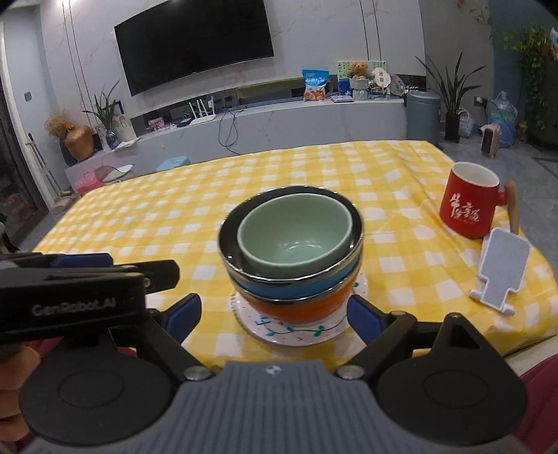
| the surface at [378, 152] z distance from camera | 0.572 m |
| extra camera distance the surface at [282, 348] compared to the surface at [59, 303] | 0.181 m |
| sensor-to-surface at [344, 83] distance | 1.643 m |
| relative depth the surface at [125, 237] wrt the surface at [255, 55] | -1.041 m |
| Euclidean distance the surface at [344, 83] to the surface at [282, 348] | 1.926 m |
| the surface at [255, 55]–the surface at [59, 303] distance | 1.941 m |
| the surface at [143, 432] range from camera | 0.034 m |
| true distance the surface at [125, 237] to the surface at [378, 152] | 0.597 m |
